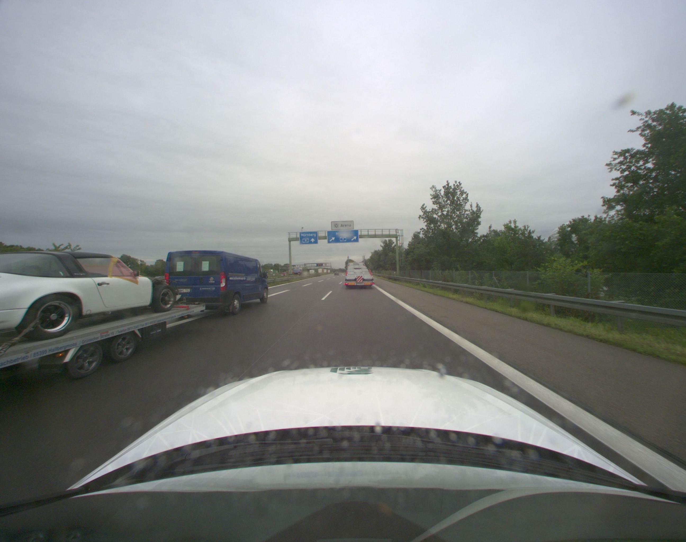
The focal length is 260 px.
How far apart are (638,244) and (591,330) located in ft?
37.0

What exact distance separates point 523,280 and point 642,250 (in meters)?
9.50

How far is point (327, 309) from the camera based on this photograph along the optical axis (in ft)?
32.9

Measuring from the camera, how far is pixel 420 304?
1129 cm

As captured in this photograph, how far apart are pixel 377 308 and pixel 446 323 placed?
3.53 metres

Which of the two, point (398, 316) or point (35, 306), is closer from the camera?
point (35, 306)

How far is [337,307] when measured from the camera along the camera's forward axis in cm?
1056

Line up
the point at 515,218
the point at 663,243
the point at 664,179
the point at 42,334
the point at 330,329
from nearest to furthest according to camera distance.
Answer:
the point at 42,334
the point at 330,329
the point at 663,243
the point at 664,179
the point at 515,218

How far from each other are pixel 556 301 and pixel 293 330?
24.7ft

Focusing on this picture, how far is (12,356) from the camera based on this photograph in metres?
2.92

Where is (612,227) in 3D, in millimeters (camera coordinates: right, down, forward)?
(11881, -1867, 11545)

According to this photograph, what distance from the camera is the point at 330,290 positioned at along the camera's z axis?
1975 cm

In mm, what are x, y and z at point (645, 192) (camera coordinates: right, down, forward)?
(14167, -3640, 12234)

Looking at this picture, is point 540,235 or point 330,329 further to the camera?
point 540,235

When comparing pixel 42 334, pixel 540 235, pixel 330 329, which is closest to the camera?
pixel 42 334

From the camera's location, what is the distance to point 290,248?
4460 cm

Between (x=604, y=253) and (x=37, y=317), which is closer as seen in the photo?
(x=37, y=317)

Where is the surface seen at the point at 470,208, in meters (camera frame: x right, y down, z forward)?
(13.57, -6.64, 28.42)

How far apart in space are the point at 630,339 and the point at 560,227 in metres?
44.9

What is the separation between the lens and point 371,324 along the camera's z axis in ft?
23.9

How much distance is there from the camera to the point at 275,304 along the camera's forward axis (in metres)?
12.0

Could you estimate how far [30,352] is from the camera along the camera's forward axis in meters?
3.10

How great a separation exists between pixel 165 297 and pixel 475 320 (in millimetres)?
8761
